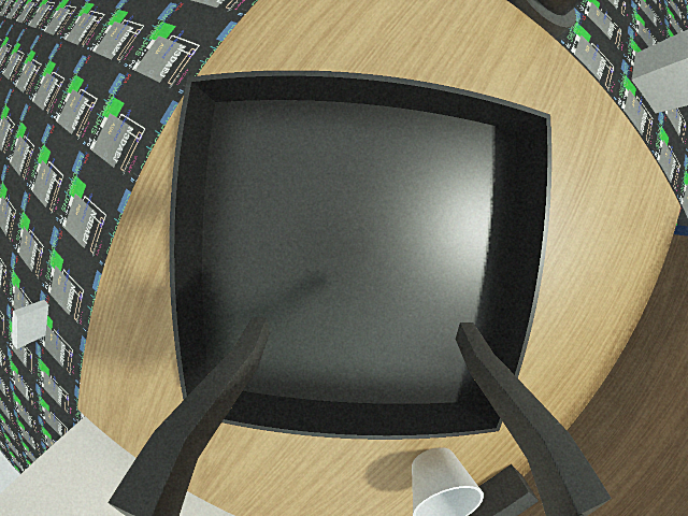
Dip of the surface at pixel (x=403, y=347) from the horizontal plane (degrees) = 0
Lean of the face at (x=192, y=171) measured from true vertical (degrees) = 0
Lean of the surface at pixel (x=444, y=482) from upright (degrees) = 9
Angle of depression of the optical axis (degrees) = 82
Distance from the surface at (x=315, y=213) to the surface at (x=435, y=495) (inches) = 12
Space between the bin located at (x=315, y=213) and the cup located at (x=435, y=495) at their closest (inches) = 2
